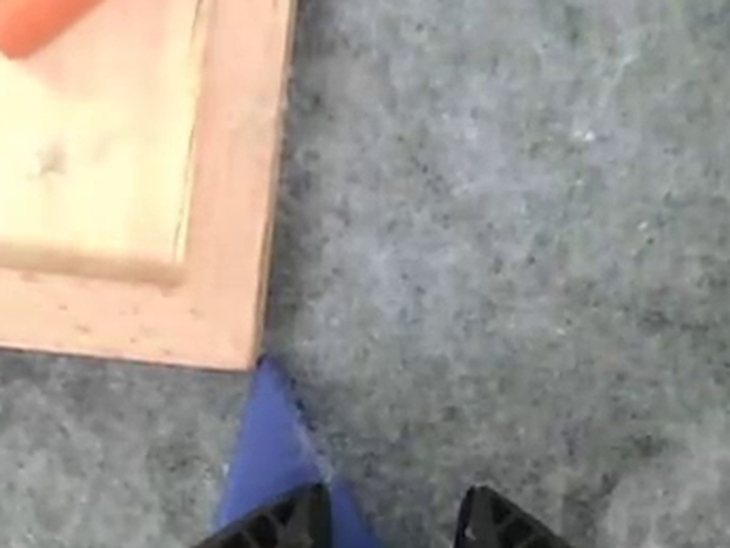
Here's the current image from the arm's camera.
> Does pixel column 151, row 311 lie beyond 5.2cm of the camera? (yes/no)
yes
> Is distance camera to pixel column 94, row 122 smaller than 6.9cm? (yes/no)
no
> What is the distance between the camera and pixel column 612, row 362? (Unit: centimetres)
13.7cm
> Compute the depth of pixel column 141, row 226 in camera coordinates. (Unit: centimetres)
13.1cm
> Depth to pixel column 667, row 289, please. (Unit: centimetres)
13.8cm
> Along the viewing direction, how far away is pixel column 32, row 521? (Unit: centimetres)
13.1cm
